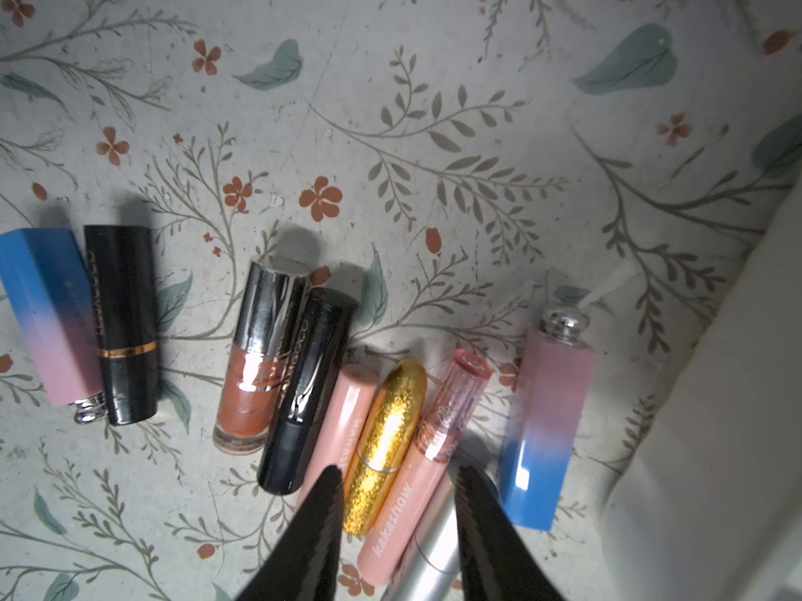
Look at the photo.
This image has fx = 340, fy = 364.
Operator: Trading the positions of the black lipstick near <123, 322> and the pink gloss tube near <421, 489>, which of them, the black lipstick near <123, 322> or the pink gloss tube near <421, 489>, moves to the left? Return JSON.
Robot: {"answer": "the pink gloss tube"}
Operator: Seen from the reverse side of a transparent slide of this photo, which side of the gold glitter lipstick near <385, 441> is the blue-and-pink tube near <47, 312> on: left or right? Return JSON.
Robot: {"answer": "right"}
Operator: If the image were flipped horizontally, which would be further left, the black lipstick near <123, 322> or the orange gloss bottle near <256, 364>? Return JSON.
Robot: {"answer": "the orange gloss bottle"}
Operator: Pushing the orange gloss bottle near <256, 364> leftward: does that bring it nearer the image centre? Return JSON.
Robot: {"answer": "no"}
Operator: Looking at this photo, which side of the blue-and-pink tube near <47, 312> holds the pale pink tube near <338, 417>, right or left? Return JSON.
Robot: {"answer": "right"}
